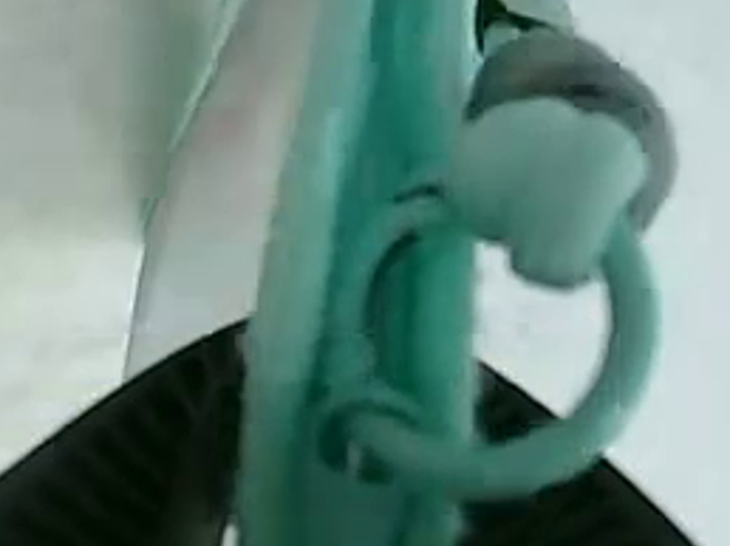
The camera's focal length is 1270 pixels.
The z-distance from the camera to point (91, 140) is twenty-nine centimetres.
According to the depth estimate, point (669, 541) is ten centimetres from the camera.
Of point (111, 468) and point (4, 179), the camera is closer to point (111, 468).
